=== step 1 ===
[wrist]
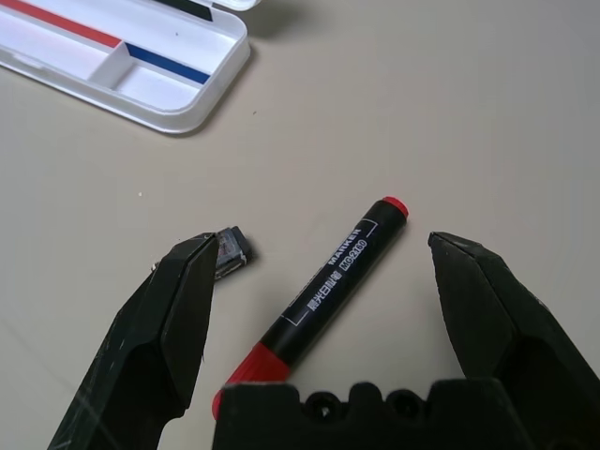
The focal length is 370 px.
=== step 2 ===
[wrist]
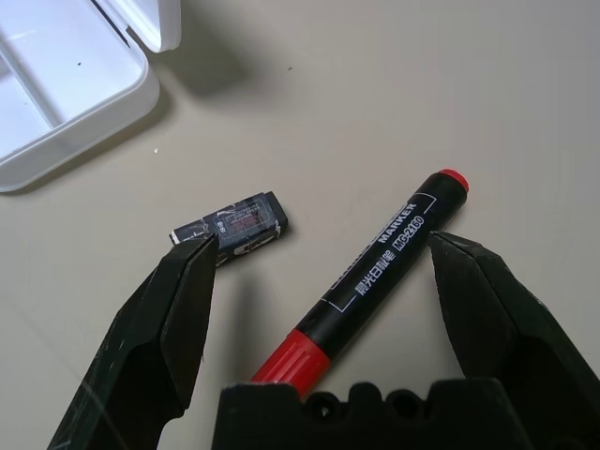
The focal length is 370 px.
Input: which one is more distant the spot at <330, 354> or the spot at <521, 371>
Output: The spot at <330, 354>.
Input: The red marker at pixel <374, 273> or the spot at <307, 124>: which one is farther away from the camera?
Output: The spot at <307, 124>.
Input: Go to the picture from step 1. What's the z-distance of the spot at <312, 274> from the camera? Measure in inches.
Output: About 7 inches.
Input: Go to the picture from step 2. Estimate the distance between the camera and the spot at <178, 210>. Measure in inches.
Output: About 6 inches.
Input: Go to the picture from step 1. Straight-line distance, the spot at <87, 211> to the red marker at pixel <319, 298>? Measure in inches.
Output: About 5 inches.
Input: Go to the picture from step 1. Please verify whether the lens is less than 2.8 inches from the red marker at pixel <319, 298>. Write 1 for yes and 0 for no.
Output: 0
